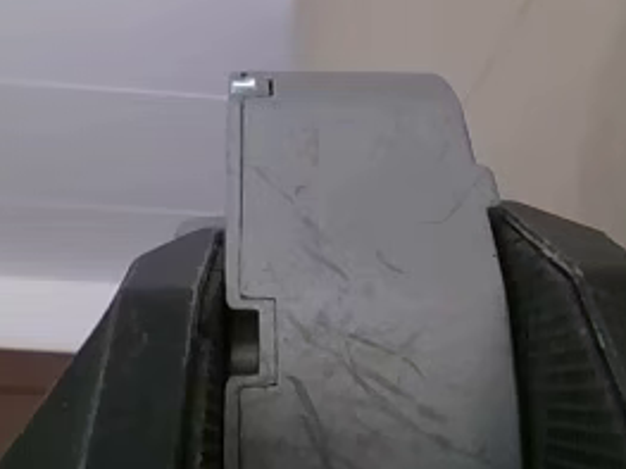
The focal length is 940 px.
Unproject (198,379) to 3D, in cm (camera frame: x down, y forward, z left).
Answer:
(1.0, 6.8, 0.8)

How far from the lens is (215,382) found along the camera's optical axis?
7.3 cm

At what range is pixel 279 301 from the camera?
81 mm

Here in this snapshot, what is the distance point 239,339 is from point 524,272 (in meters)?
0.025

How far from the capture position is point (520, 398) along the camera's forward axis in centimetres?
8.1

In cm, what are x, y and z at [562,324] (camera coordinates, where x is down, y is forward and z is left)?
(0.7, 7.4, -1.9)

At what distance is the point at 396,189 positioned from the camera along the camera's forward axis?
0.091 metres

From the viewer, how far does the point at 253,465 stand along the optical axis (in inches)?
3.03

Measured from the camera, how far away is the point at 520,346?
8.2 centimetres

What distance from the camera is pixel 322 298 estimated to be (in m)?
0.082

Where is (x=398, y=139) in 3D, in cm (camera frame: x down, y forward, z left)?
(-1.0, 9.6, -0.9)

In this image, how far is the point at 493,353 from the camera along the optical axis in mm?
81

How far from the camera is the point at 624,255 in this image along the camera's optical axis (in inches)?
3.06
